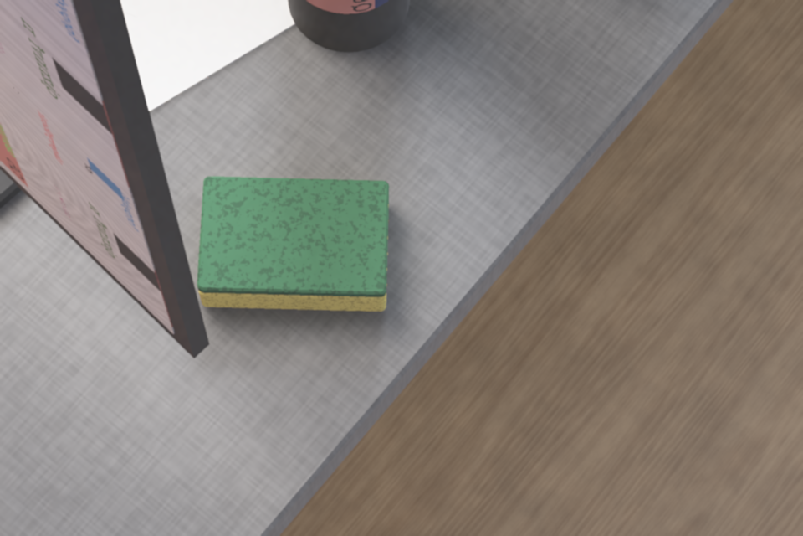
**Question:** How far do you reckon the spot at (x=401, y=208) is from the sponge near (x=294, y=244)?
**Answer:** Around 6.2 cm.

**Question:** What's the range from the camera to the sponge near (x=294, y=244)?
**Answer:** Around 86.8 cm.

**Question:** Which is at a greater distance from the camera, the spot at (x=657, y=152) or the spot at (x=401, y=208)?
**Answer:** The spot at (x=657, y=152).

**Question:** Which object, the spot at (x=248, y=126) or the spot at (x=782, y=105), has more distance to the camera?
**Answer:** The spot at (x=782, y=105).

